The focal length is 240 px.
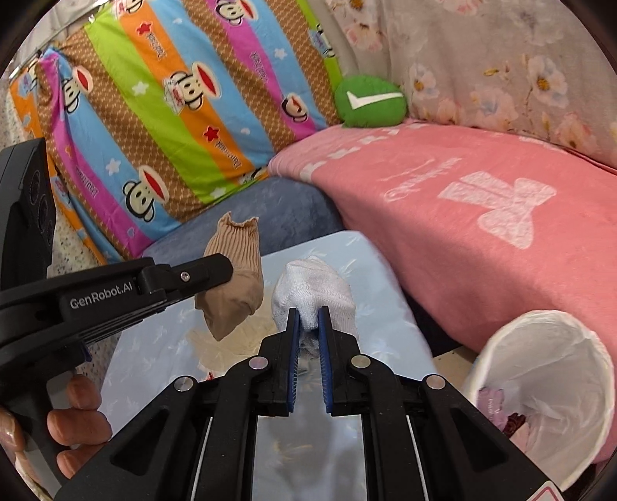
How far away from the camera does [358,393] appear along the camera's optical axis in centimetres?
6.5

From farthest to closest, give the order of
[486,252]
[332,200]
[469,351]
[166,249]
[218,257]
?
[166,249] → [332,200] → [469,351] → [486,252] → [218,257]

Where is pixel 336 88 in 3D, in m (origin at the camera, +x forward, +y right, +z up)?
(1.006, 0.141, 0.817)

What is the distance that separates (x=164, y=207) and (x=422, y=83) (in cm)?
119.9

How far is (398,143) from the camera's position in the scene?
72.5cm

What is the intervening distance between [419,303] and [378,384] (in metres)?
0.50

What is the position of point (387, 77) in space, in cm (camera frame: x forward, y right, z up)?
(92.5, 39.1, 86.4)

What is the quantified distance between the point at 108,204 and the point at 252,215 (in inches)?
23.82

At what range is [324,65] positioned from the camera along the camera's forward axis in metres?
0.92

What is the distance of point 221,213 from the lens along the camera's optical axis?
889mm

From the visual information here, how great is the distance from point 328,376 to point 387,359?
230 mm

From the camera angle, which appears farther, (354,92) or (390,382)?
(354,92)

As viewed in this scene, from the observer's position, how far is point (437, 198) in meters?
0.41

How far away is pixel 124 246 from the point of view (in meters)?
0.79

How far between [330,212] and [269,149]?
462 mm

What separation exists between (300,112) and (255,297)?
104.2 centimetres

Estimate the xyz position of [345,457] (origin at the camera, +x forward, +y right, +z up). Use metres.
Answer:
(0.182, 0.039, -0.217)

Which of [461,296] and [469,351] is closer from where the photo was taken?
[461,296]

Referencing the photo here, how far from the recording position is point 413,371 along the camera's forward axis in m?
0.24

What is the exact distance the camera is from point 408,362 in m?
0.25

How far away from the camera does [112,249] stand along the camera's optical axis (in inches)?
29.74

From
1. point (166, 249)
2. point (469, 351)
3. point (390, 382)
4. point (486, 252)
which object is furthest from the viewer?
point (166, 249)

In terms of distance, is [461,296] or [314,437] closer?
[314,437]
